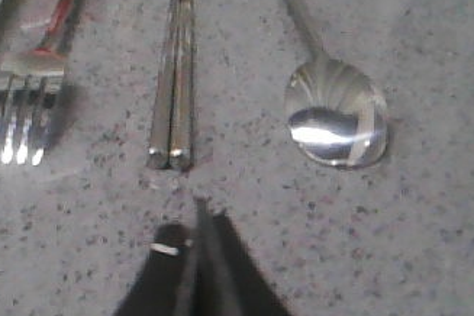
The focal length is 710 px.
What is the Euclidean distance from the gripper fingertips to the spoon at pixel <337, 110>?
15.2 centimetres.
